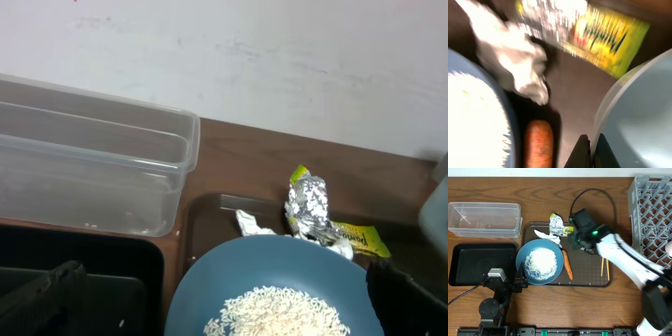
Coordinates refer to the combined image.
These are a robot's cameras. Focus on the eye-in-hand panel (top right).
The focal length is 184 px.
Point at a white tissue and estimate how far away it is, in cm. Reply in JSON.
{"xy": [514, 58], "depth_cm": 17.7}
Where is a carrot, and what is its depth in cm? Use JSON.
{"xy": [538, 150], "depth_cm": 17.2}
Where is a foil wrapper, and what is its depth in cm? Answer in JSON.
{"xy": [593, 27], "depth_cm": 18.5}
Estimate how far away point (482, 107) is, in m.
0.199
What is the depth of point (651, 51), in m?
0.184
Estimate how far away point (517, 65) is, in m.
0.168
